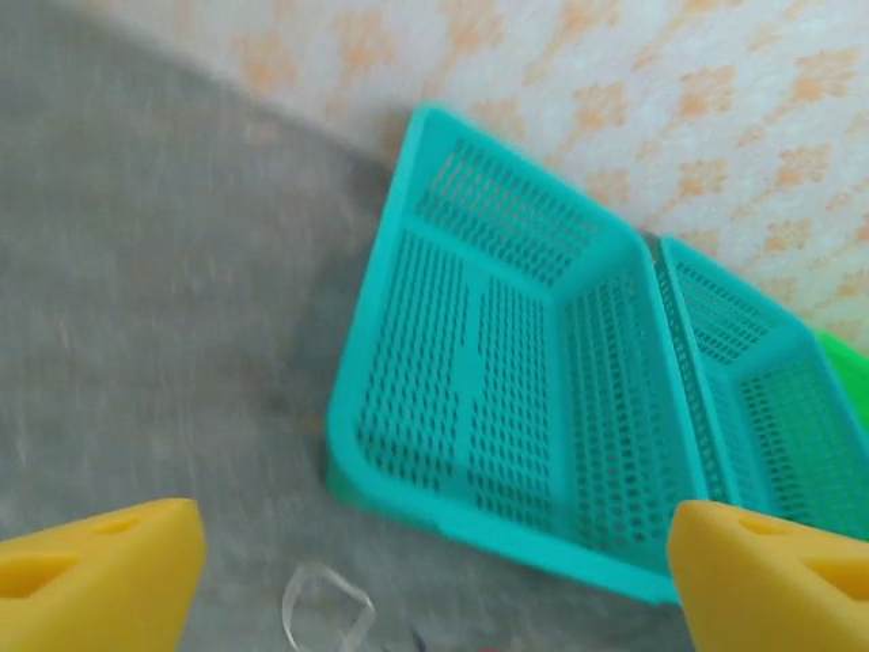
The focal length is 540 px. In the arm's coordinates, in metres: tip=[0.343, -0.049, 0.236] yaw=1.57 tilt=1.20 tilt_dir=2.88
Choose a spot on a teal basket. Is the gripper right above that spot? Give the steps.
Teal basket: at (488, 523)
Going straight down, the gripper lands: below the image
Offset right in the image: about 0.108 m
Offset up in the image: about 0.052 m
Image right, in the arm's axes = (cos(yaw), sin(yaw)) = (cos(1.57), sin(1.57)) = (0.001, 1.000)
Image up, in the arm's axes = (-sin(yaw), cos(yaw)) = (-1.000, 0.001)
Move = offset right * image right + offset up * image up = 0.108 * (0.001, 1.000) + 0.052 * (-1.000, 0.001) = (-0.052, 0.108) m
Goal = tip + move = (0.343, -0.049) + (-0.052, 0.108) = (0.291, 0.059) m
Length of the move = sqrt((-0.052)^2 + 0.108^2) = 0.120 m
Lined up (within 0.02 m)? 0.120 >= 0.02, so no
